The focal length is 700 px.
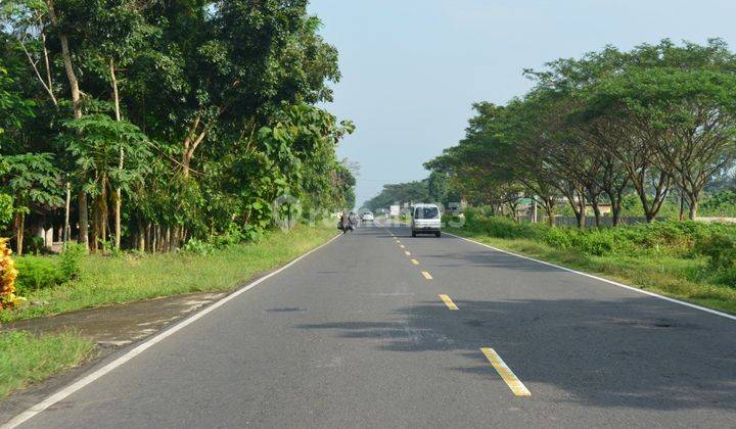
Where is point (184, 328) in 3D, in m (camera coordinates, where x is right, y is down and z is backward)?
(-2.47, 1.54, -9.37)

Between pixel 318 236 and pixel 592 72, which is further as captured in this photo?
pixel 318 236

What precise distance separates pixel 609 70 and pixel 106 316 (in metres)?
27.4

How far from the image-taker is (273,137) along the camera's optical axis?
23.3 m

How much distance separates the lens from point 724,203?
79750mm

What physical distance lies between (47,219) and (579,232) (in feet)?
71.3

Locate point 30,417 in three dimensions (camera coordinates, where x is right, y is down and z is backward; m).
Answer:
(-2.56, 1.54, -5.28)

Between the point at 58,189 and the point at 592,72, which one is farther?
the point at 592,72

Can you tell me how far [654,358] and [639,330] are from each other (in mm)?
1802

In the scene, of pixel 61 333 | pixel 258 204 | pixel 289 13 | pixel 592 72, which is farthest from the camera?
pixel 592 72

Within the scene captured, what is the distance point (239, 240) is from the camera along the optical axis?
88.4ft

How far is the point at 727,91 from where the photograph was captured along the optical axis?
83.1ft

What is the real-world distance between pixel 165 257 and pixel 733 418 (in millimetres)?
16287

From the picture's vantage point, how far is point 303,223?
172 feet

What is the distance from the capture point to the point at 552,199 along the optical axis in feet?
192

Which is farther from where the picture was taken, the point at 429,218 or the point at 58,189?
the point at 429,218

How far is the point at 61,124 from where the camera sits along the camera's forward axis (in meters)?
18.2

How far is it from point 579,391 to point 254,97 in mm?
17244

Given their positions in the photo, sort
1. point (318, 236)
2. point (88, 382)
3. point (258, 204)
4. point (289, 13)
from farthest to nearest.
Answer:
point (318, 236) → point (258, 204) → point (289, 13) → point (88, 382)

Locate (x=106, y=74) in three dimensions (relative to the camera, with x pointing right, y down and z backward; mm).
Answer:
(-6951, -3741, -18500)

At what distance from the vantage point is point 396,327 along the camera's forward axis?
9.20 meters

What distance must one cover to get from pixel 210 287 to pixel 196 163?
35.1ft

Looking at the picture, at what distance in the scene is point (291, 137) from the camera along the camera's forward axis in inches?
947
